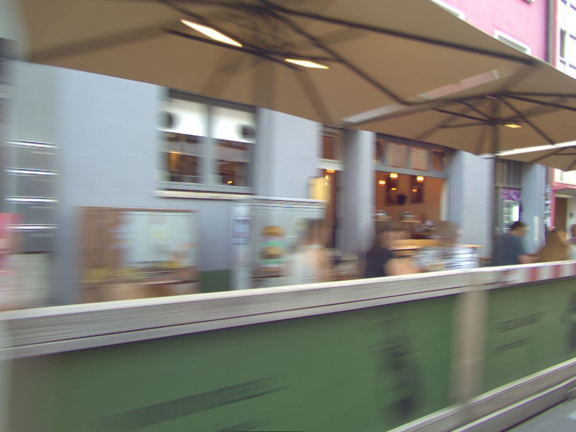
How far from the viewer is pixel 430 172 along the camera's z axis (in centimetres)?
915

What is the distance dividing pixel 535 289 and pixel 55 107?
217 inches

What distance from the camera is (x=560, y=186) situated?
1162 cm

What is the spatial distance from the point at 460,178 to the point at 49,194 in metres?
8.89

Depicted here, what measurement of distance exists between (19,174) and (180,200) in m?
2.00

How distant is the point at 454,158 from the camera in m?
9.38

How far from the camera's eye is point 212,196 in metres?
5.59

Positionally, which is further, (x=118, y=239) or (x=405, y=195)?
(x=405, y=195)

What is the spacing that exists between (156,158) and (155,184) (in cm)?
36

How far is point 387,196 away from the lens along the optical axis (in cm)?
1235

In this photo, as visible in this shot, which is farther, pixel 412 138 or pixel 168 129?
pixel 412 138

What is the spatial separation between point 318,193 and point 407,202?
635 cm

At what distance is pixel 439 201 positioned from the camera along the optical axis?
9.78m

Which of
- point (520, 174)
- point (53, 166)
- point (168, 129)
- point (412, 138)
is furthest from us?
point (520, 174)

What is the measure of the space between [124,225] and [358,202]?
14.8 ft

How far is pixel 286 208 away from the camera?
5746mm

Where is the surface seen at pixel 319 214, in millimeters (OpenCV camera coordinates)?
(547, -20, 6209)

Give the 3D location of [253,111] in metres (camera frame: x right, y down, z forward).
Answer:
(-0.28, -0.79, 2.81)

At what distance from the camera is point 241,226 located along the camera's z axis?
5457 mm

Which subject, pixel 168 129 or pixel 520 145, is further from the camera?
pixel 520 145

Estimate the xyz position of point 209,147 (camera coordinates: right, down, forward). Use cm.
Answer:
(-129, -108, 574)

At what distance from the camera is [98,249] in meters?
4.40

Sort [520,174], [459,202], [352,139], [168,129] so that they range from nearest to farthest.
[168,129] < [352,139] < [459,202] < [520,174]
